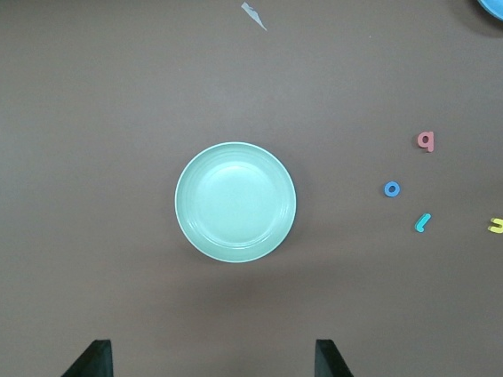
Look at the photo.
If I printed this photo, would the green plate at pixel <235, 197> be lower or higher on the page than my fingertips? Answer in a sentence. In the photo, the green plate at pixel <235, 197> appears higher than the fingertips.
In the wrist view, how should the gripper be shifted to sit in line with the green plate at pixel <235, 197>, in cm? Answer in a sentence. The alignment correction needed for the green plate at pixel <235, 197> in the gripper frame is 0.7 centimetres to the right and 5.8 centimetres up.
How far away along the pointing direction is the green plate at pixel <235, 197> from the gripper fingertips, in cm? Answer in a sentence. Along the gripper's pointing direction, the green plate at pixel <235, 197> lies ahead of the fingertips by 42.1 centimetres.
